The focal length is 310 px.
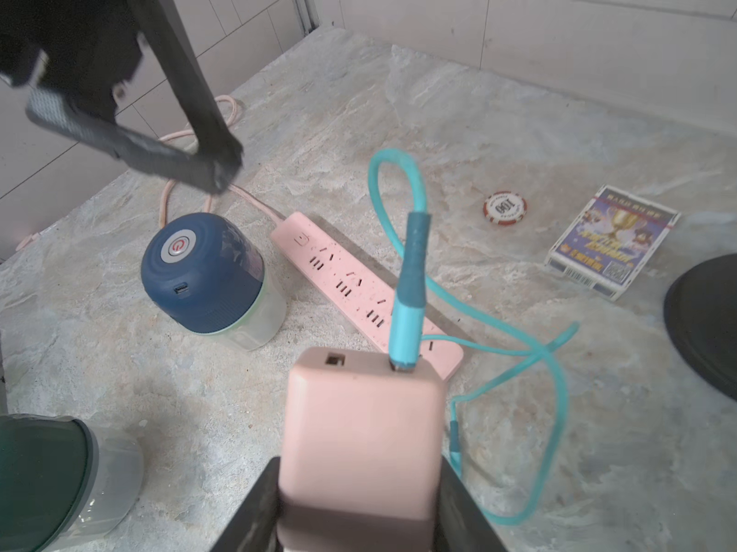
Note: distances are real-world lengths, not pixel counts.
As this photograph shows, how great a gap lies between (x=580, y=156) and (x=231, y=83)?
0.642m

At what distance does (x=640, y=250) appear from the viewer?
0.264 m

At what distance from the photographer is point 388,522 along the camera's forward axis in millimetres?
71

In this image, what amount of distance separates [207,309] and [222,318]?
0.048 feet

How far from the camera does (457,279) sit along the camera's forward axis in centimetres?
30.3

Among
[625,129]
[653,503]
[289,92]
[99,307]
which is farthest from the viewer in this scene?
[289,92]

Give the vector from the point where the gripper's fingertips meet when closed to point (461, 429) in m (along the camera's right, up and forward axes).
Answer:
(0.076, -0.057, 0.147)

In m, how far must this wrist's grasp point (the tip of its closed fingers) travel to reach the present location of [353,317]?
0.183

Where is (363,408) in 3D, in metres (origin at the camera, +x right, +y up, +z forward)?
(-0.001, -0.029, 0.071)

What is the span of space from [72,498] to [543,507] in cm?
32.7

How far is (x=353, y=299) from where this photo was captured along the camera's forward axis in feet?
0.927

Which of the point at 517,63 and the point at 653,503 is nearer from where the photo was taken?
the point at 653,503

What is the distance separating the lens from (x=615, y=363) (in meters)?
0.243

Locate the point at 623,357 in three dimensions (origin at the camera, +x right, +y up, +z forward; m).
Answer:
(0.195, -0.059, 0.244)

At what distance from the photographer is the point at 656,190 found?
0.312m

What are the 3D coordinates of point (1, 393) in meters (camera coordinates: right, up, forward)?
(-0.435, -0.130, 0.338)

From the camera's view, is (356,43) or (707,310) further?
(356,43)

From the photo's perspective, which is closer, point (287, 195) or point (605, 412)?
point (605, 412)

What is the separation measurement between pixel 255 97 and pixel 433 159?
1.195 ft

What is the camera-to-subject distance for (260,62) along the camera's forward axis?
66.5 centimetres

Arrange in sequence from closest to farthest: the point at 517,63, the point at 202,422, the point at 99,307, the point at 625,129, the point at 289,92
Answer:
the point at 202,422 < the point at 625,129 < the point at 99,307 < the point at 517,63 < the point at 289,92

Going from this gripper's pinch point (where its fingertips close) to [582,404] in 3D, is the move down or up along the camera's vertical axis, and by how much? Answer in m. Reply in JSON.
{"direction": "down", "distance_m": 0.034}

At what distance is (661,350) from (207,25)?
784 millimetres

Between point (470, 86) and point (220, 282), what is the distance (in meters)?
0.412

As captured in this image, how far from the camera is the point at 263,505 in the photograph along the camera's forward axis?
6.9 cm

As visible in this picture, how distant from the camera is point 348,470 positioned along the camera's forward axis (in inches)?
2.78

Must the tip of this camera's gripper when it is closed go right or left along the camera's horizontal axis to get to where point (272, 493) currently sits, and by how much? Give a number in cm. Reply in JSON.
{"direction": "left", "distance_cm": 2.0}
